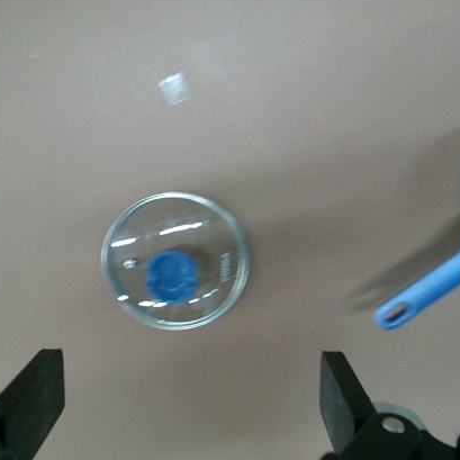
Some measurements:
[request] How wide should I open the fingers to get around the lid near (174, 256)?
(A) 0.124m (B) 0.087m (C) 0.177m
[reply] (C) 0.177m
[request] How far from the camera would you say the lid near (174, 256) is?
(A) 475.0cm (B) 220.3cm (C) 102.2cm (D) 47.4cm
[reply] (D) 47.4cm
